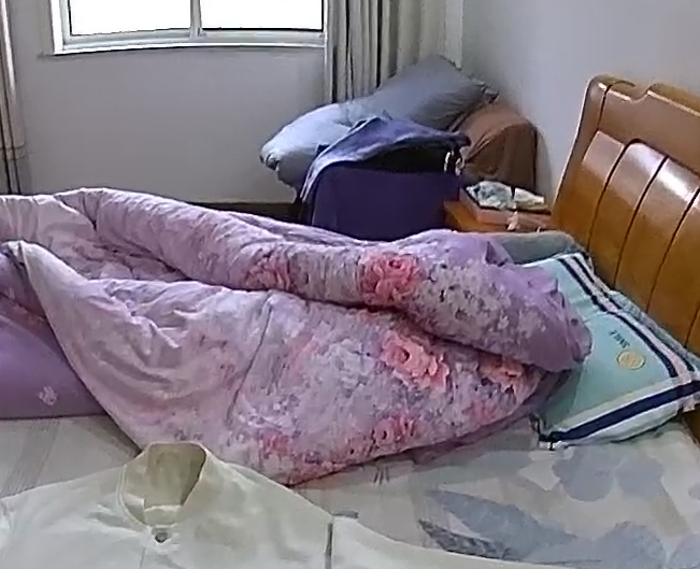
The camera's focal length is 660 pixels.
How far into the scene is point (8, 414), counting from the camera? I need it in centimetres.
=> 103 centimeters
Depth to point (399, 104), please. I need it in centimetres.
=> 268 centimeters
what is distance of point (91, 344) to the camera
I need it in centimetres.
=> 108 centimeters
